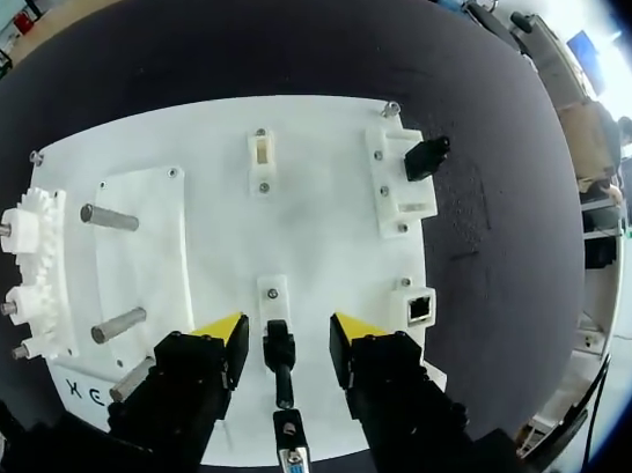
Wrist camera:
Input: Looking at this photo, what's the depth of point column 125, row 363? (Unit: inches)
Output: Depth: 3.9 in.
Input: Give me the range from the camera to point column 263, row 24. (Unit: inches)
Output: Estimated at 5.6 in.
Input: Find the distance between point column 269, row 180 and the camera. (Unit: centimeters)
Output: 12.5 cm.
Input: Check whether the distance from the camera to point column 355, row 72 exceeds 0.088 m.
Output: yes
